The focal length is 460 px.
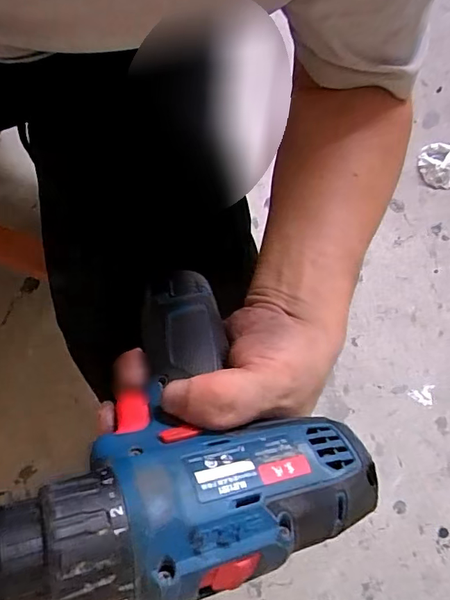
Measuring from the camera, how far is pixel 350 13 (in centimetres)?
27.4

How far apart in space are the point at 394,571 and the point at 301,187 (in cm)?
54.9

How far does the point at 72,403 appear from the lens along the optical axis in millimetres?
670

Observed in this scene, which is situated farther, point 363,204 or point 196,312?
point 363,204

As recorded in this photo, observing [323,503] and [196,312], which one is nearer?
[323,503]

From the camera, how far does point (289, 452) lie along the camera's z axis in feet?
0.65

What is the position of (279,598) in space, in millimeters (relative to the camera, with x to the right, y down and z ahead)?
(69, 377, 614)

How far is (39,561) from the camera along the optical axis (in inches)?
5.88

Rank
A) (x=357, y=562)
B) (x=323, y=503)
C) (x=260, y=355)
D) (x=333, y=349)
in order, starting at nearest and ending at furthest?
(x=323, y=503)
(x=260, y=355)
(x=333, y=349)
(x=357, y=562)

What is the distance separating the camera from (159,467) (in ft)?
0.58

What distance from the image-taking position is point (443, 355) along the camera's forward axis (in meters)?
0.71

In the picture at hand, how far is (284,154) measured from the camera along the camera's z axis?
366 millimetres

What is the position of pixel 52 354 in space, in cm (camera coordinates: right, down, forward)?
(-25.7, 8.0, 68.8)

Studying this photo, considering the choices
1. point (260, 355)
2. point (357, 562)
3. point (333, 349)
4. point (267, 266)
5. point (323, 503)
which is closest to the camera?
point (323, 503)

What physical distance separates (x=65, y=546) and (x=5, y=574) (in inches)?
0.73

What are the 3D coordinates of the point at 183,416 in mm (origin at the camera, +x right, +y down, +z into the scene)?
(-18, 50, 204)

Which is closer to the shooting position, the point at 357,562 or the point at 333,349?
the point at 333,349

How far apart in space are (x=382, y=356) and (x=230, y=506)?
563 millimetres

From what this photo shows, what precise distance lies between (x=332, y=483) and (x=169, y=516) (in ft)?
0.23

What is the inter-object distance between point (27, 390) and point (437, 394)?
23.20 inches

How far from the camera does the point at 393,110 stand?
33.4cm

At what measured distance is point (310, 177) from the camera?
0.33 meters
